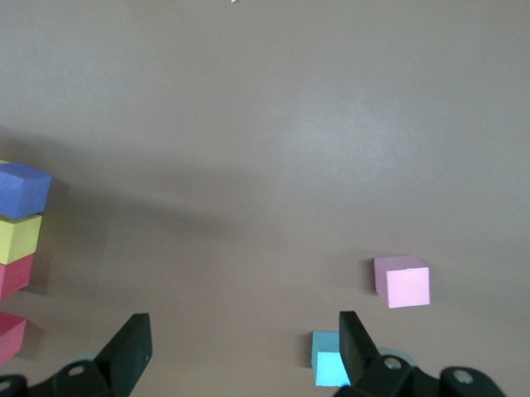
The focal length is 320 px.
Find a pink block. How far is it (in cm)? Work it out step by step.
Position in the image: (402, 276)
Edges: (376, 283), (429, 279)
Size in the image = sqrt((429 - 376)**2 + (283 - 279)**2) = 53 px
True size ~ 7.6 cm
Depth = focal length * true size / size in the image = 320 * 7.6 / 53 = 45.9 cm
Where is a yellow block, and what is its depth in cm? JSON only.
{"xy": [19, 235], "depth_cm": 47.0}
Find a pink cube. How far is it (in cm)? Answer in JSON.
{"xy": [15, 275], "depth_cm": 49.1}
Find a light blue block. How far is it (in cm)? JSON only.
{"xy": [326, 361], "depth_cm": 48.4}
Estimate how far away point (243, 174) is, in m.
0.50
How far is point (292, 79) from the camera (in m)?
0.48
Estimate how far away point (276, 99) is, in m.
0.48
